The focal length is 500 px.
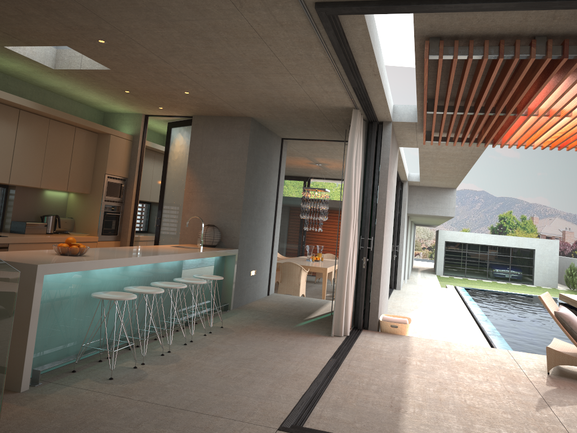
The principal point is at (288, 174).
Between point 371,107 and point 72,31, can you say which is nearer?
point 72,31

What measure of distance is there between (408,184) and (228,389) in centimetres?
1259

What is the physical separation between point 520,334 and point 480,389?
5.45 m

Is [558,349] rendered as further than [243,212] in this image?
No

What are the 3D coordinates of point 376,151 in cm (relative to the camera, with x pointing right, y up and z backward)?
(132, 35, -750)

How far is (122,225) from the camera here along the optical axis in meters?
8.13

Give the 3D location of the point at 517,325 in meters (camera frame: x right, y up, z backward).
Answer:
(4.80, -3.15, -10.44)

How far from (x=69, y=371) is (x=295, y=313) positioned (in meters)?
4.05

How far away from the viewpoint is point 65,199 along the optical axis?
769 centimetres

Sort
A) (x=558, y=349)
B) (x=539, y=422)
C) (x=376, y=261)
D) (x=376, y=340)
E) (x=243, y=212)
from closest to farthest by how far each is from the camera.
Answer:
1. (x=539, y=422)
2. (x=558, y=349)
3. (x=376, y=340)
4. (x=376, y=261)
5. (x=243, y=212)

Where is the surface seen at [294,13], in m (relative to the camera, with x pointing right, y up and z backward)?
(0.05, 1.23, -3.80)

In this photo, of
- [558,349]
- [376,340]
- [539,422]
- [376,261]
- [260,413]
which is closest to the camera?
[260,413]

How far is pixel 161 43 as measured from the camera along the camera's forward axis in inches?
187

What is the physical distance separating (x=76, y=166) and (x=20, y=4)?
3.58 m

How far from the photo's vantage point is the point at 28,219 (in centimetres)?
700

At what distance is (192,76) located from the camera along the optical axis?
578 cm

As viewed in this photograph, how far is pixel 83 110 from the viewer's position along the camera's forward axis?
7979 mm

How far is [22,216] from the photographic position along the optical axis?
6898 millimetres

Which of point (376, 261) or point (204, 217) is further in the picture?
point (204, 217)

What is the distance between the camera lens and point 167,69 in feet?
18.3

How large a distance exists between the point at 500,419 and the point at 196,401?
2372mm

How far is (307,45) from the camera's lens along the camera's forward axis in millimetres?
4447

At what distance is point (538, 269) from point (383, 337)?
26769 millimetres
